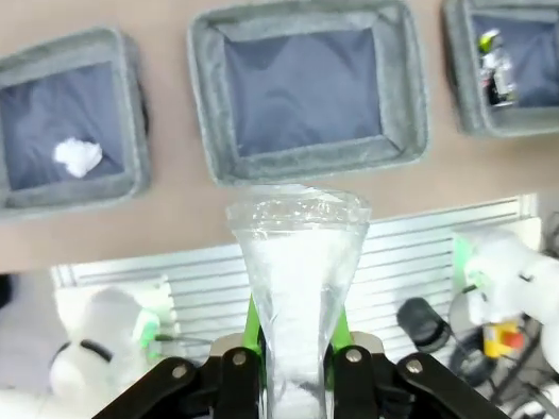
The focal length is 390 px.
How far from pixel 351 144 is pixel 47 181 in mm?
451

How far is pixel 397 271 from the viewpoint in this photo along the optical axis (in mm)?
759

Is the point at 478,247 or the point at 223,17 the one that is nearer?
the point at 223,17

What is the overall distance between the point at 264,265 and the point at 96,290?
0.692 meters

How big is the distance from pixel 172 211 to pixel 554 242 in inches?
75.65

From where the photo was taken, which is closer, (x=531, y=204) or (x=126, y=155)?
(x=126, y=155)

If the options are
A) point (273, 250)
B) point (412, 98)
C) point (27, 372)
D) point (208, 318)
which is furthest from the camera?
point (27, 372)

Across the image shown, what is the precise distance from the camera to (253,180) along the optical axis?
0.469m

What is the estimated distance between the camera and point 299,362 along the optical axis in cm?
10.9

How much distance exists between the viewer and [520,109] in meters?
0.541

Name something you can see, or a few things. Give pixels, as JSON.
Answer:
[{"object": "crushed clear plastic bottle", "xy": [297, 254]}]

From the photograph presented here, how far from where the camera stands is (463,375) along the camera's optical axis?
2.689ft

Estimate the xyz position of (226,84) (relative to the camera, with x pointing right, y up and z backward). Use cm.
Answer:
(-7.0, 16.7, -49.6)

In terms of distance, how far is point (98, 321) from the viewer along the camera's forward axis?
0.607 m

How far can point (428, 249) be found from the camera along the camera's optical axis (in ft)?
2.475

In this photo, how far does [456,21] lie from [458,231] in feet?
1.428

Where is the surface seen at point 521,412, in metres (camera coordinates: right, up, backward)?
(0.629, -0.522, -0.761)

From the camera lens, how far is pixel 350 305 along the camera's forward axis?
766 millimetres
